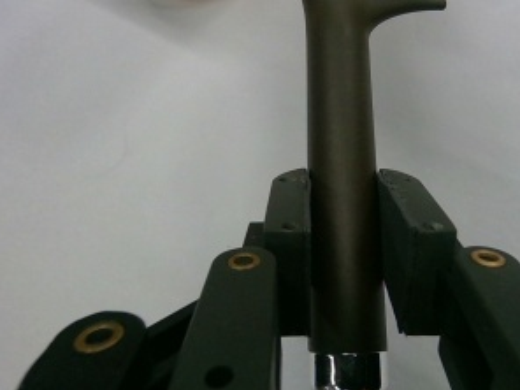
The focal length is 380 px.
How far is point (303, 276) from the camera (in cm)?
7.9
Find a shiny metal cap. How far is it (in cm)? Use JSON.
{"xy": [346, 373], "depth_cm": 8.6}
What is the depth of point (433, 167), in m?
0.164
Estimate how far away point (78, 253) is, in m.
0.185
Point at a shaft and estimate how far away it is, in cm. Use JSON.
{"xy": [343, 176], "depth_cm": 9.5}
